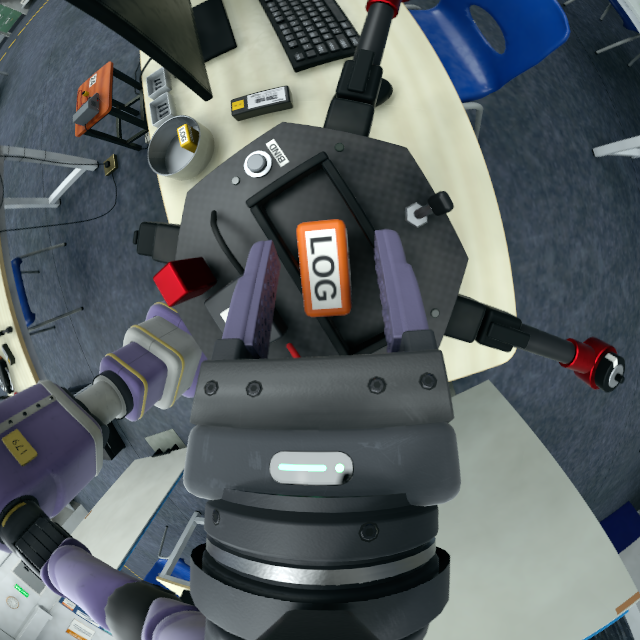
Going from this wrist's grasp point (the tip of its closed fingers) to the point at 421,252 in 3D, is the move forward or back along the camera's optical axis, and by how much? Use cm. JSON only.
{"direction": "forward", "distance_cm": 3.4}

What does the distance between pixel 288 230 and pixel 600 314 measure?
1903 mm

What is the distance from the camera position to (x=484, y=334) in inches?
6.88

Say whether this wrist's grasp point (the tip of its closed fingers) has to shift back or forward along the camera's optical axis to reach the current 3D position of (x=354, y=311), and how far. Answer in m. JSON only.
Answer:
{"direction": "forward", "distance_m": 0.049}

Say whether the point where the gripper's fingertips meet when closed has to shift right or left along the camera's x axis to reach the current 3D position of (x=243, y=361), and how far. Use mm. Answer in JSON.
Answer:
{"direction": "left", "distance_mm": 24}

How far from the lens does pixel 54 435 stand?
28.6 centimetres

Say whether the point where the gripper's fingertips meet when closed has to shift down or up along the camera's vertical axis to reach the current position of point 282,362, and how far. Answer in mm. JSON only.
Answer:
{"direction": "down", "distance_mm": 45}

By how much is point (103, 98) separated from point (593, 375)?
1542 millimetres

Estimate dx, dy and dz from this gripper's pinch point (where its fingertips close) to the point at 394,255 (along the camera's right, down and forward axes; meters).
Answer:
(0.027, 0.008, -0.021)

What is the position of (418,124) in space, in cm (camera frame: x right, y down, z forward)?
(15.9, -31.6, 35.4)

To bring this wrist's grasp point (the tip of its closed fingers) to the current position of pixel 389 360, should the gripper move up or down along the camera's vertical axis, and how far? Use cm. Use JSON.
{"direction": "down", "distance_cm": 4.4}

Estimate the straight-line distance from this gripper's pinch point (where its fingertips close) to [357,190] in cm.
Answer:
5.7

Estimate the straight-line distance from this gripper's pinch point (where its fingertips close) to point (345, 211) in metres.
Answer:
0.048

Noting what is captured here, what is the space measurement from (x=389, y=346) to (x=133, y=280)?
1.613 meters

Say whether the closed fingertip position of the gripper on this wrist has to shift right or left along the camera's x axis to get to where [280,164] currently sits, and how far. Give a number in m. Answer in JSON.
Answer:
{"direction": "left", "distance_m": 0.027}

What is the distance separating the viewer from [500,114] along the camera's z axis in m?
0.874

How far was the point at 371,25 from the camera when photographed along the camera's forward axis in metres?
0.122

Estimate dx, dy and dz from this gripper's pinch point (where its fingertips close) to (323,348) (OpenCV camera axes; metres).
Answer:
(0.000, 0.052, 0.058)

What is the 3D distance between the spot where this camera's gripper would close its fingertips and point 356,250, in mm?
44

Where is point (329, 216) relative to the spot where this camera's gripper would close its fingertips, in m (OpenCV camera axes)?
(0.003, -0.029, 0.035)
